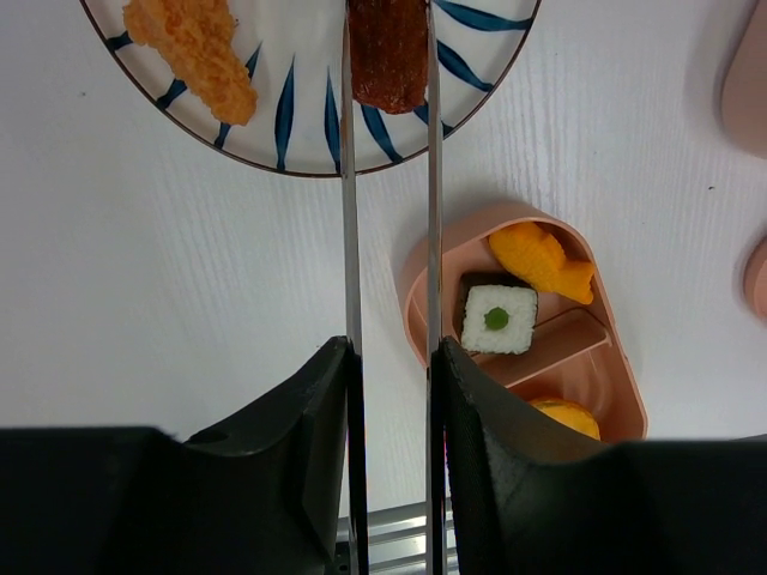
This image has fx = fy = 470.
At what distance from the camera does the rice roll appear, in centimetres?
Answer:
About 25.9 centimetres
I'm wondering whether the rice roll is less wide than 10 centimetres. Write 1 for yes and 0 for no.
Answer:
1
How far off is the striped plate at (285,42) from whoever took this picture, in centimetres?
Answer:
About 21.3 centimetres
